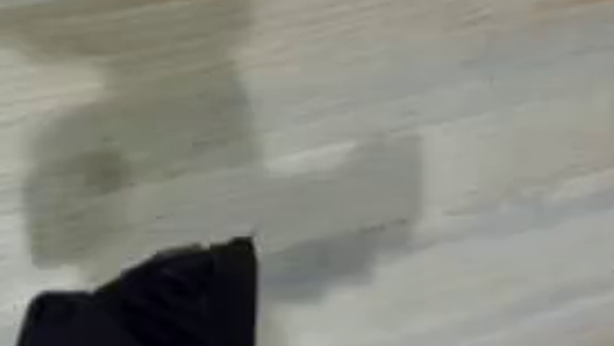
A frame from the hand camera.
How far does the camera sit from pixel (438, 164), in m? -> Roughly 0.431 m.
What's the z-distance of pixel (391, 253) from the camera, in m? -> Its depth is about 0.430 m.
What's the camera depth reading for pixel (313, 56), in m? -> Its depth is about 0.404 m.
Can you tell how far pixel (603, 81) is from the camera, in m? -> I'd say 0.452 m.
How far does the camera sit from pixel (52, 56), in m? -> Roughly 0.369 m from the viewpoint.
